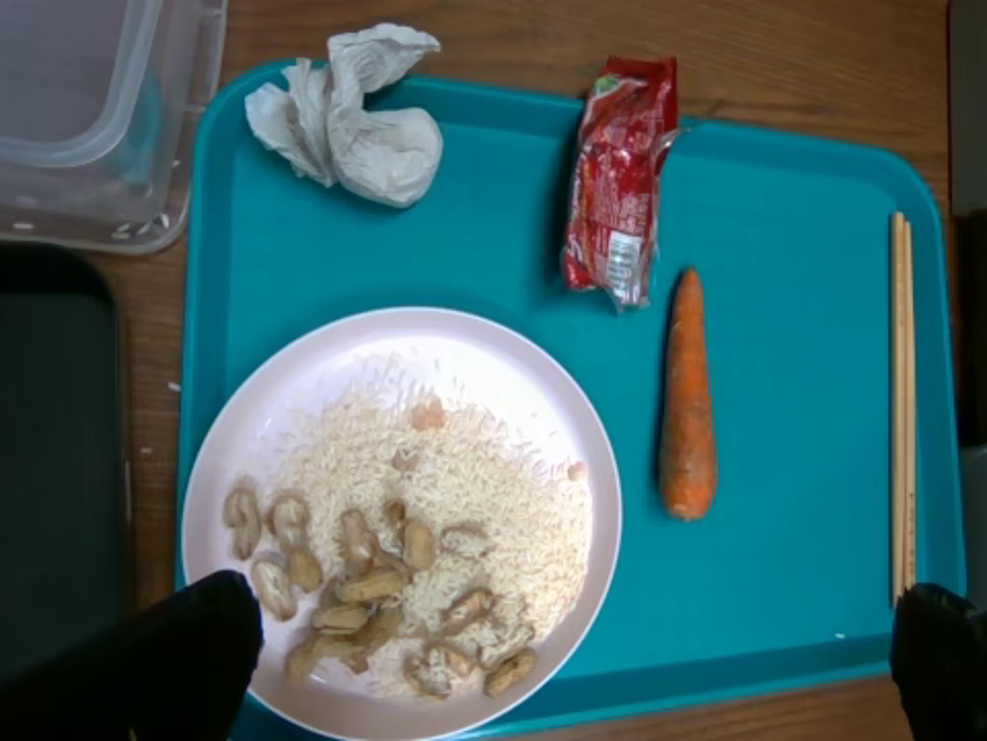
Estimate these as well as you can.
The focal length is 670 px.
Report the longest visible dimension of the red crinkled snack wrapper. (Unit: mm) Roughly is fine. Digits only.
Answer: 116
Estimate how far from the lens the white plate is. (Unit: mm) Roughly is fine. Digits only.
Answer: 312
How far from the camera would you say the tray is in mm? Roughly is fine. Digits only.
Answer: 361
The red crinkled snack wrapper is how far from the camera in mm? Roughly is fine. Digits only.
Answer: 338
